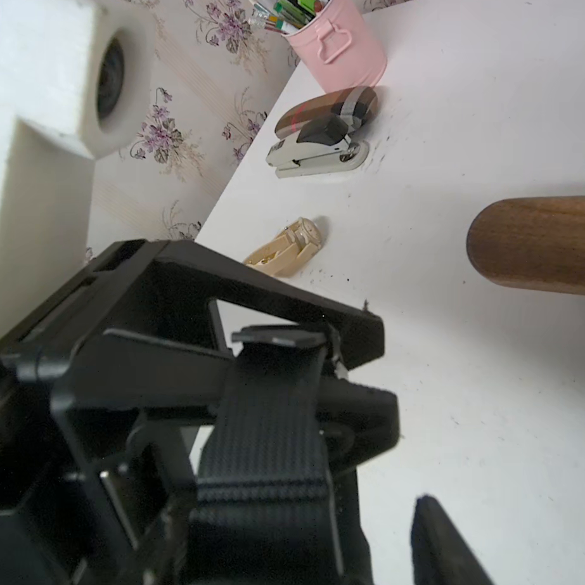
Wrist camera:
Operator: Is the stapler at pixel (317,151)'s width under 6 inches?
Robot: Yes
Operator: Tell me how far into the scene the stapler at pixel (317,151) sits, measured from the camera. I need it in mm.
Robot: 528 millimeters
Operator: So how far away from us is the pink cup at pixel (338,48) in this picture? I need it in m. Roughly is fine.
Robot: 0.52 meters
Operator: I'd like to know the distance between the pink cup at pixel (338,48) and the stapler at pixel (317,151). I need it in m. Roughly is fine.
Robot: 0.12 meters
